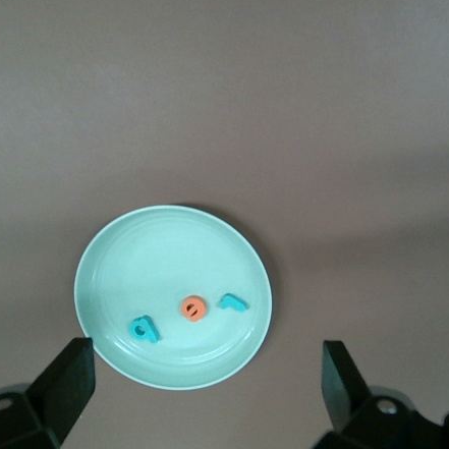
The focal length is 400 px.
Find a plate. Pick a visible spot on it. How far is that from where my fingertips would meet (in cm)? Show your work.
Where the fingertips would meet: pixel (211, 349), depth ~ 16.4 cm
Plate: pixel (159, 256), depth ~ 40.2 cm
Ahead = object depth - fingertip depth = 40.2 - 16.4 = 23.8 cm
Right of the fingertips ~ -6.9 cm
Down from the fingertips ~ -0.9 cm
Straight-line distance = sqrt(ahead**2 + right**2 + down**2) = sqrt(23.8**2 + (-6.9)**2 + (-0.9)**2) = 24.8 cm
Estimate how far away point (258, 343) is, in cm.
39.2
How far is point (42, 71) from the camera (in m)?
0.372
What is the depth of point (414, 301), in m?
0.401
